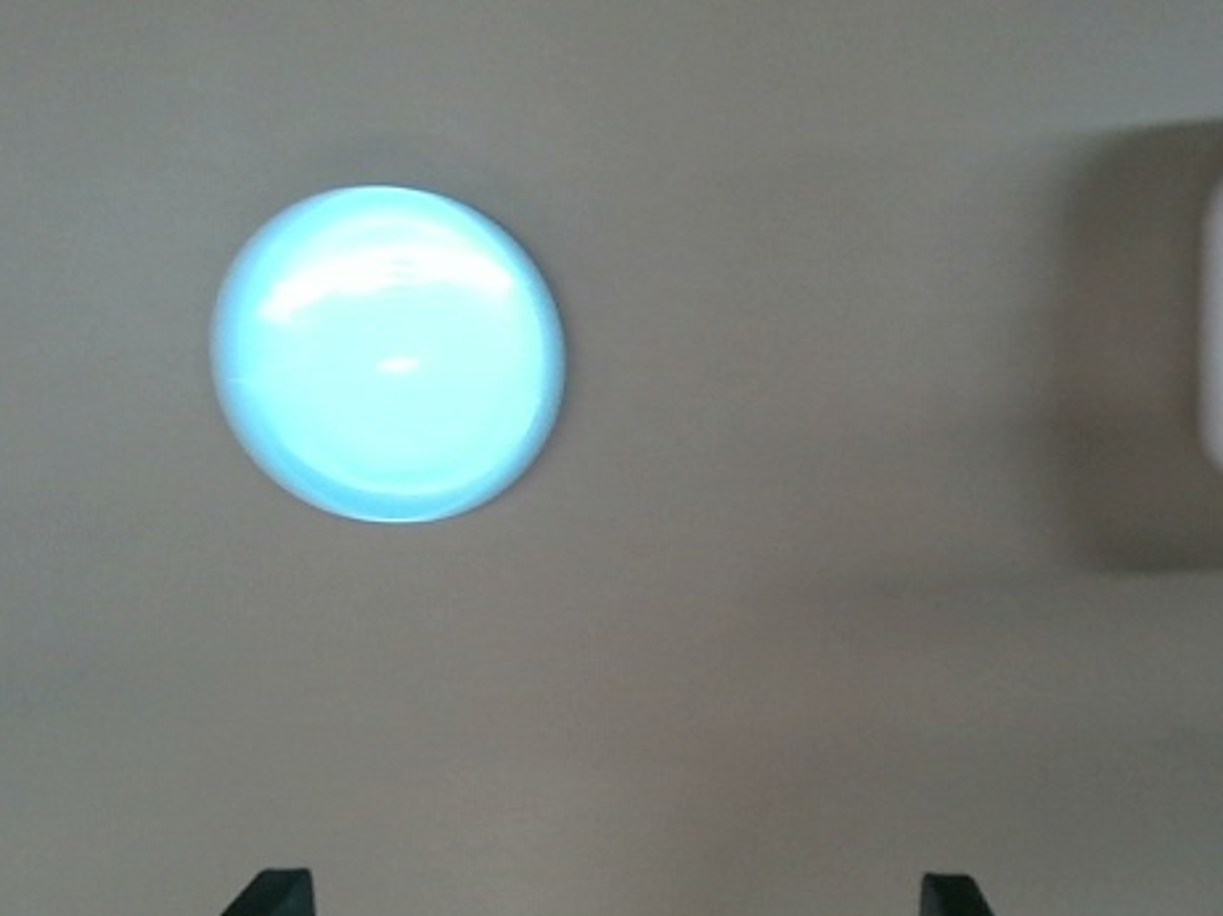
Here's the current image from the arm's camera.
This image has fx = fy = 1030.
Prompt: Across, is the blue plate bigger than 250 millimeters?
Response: no

